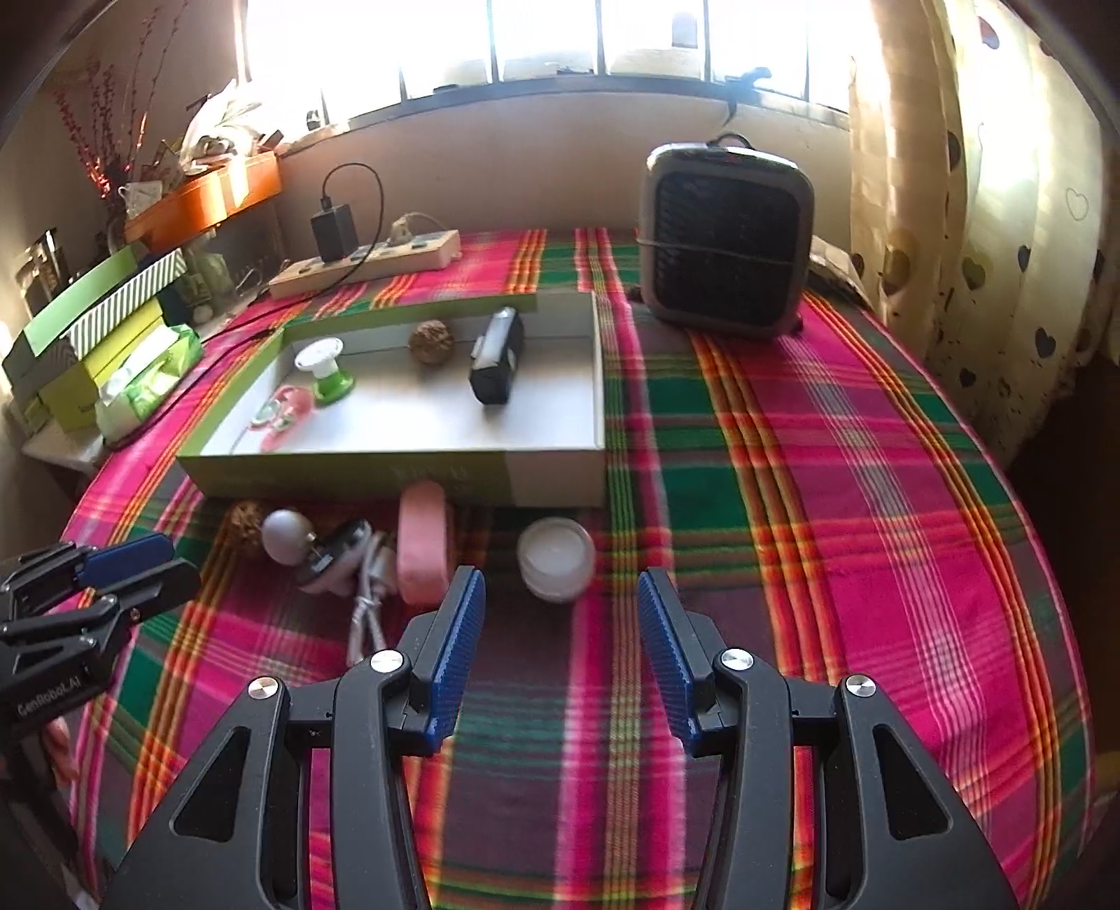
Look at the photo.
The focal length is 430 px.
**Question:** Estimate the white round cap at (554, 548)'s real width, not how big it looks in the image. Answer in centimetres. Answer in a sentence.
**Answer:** The real width of the white round cap at (554, 548) is roughly 2.7 centimetres.

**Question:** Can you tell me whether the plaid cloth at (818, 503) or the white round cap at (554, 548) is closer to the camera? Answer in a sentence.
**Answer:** In the depth comparison of the plaid cloth at (818, 503) and the white round cap at (554, 548), the closer one is the white round cap.

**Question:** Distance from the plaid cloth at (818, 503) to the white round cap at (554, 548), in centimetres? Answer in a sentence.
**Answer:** The plaid cloth at (818, 503) lies at a distance from the white round cap at (554, 548) of about 12.7 centimetres.

